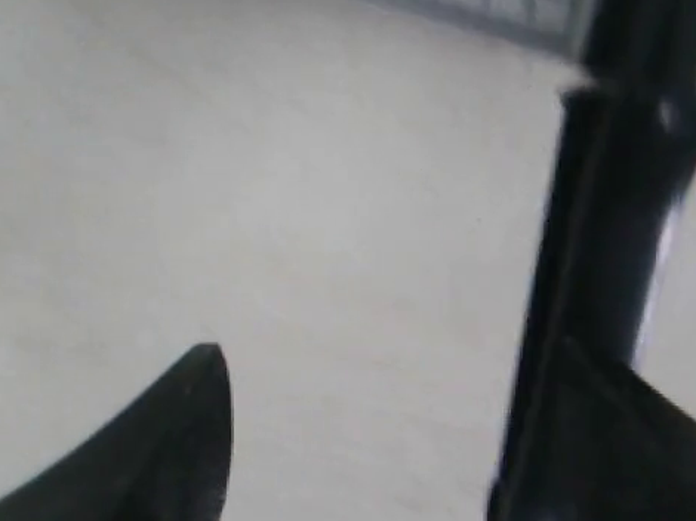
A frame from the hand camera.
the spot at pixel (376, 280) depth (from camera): 21.9 centimetres
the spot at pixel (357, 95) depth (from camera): 20.1 centimetres
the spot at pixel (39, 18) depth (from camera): 20.2 centimetres
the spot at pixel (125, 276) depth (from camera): 22.6 centimetres
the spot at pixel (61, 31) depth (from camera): 20.3 centimetres
